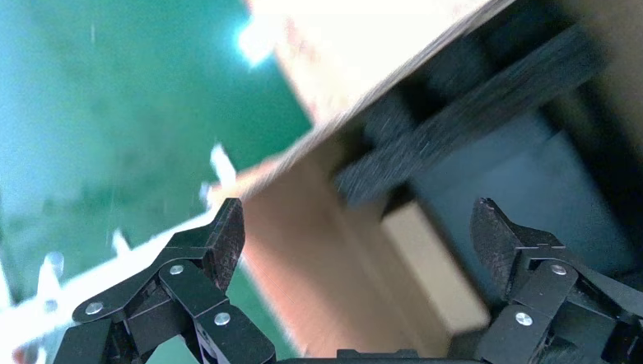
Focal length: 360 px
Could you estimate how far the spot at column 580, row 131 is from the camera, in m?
0.345m

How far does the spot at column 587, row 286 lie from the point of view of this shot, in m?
0.099m

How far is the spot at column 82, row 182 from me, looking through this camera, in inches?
23.3in

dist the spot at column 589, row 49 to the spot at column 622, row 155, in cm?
14.2cm

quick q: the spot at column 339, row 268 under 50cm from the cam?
yes

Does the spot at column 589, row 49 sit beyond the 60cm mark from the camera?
no

